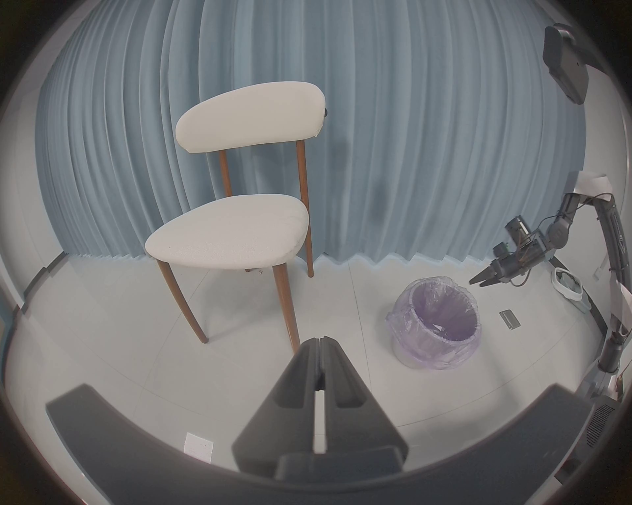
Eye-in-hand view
How far away does the spot at (465, 324) sit from the point where this was shot?
~38.0 cm.
What is the distance between the camera and the spot at (250, 126)?
~41.6 cm.
Distance of the spot at (457, 209) from the lens?
~72.5 cm.
What's the depth of the spot at (314, 304) in this frame?
~71.9 cm.
How far is the spot at (422, 132) from where the picture was taken?
~59.2 cm.
quick check: the spot at (412, 375) or the spot at (349, 171) closer to cam?
The spot at (412, 375).
What distance is there between the spot at (349, 171) and the spot at (314, 304)?
~57.5 cm.
